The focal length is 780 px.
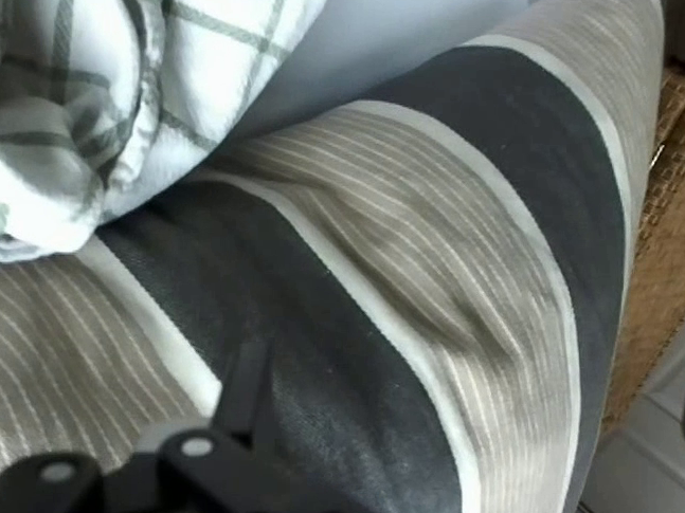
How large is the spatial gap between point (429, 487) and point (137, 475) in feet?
0.574

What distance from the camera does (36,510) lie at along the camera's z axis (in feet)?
0.319

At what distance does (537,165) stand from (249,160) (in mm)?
124

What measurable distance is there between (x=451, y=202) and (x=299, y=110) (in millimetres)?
132

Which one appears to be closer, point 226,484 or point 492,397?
point 226,484

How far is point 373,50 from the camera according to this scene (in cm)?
41.4

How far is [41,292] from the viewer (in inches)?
8.96

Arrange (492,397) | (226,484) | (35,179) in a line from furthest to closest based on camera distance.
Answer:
(492,397) → (35,179) → (226,484)

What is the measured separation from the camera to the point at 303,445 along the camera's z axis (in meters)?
0.243

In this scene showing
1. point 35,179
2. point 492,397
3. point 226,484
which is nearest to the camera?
point 226,484

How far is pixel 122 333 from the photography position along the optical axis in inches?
9.10

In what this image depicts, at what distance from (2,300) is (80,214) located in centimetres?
3.9

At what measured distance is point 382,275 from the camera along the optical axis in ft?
0.938

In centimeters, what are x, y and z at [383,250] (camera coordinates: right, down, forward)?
(1.5, -0.2, 29.2)

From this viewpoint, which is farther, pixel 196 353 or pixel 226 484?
pixel 196 353

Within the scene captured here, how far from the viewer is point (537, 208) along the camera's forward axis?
13.04 inches

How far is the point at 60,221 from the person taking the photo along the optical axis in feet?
0.661

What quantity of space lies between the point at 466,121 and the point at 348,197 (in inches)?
2.75

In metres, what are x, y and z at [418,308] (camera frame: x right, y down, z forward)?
(0.028, 0.019, 0.286)

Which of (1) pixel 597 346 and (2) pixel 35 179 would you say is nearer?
(2) pixel 35 179

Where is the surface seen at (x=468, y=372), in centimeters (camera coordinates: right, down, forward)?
(4.6, 4.3, 28.4)

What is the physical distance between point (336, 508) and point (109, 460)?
13.4 cm

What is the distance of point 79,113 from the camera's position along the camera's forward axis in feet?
0.766
